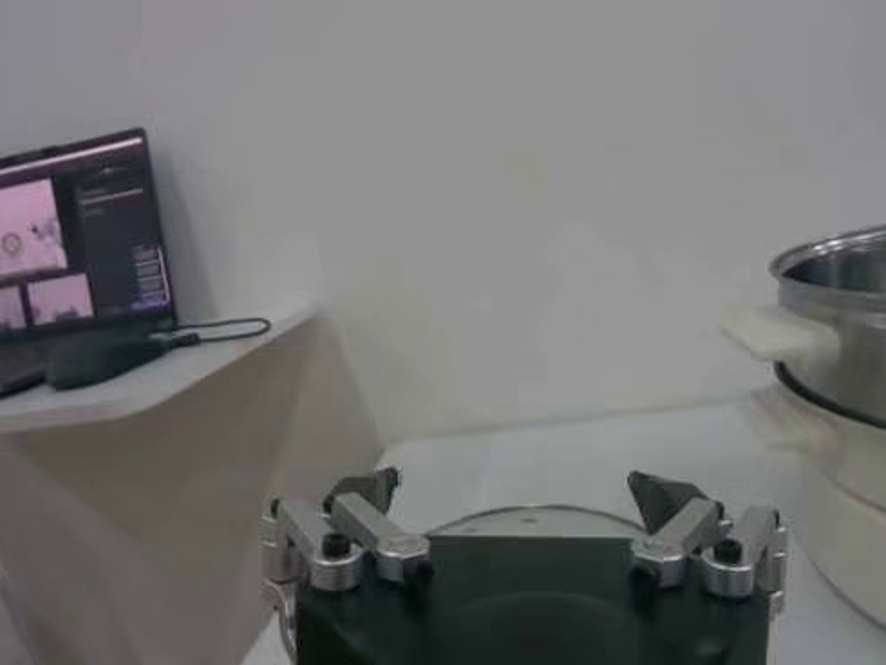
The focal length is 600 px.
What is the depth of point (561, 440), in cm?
71.3
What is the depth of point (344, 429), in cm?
81.7
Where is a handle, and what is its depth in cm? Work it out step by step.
Location: (782, 338)
Endpoints: (725, 334), (834, 334)
Apparent size = 834 - 725 = 109 px
Actual size ≈ 6.2 cm
Depth = focal length · actual size / apparent size = 600 · 6.2 / 109 = 34.1 cm
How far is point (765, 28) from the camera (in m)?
0.634
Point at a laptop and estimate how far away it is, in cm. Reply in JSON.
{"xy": [46, 217], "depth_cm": 76.7}
